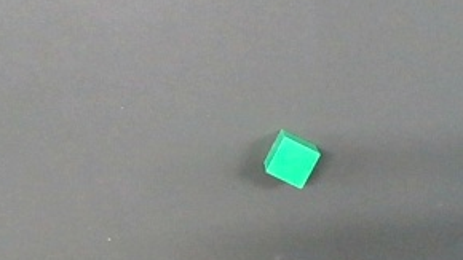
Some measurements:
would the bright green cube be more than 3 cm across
yes
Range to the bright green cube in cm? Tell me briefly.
Its depth is about 52.4 cm.
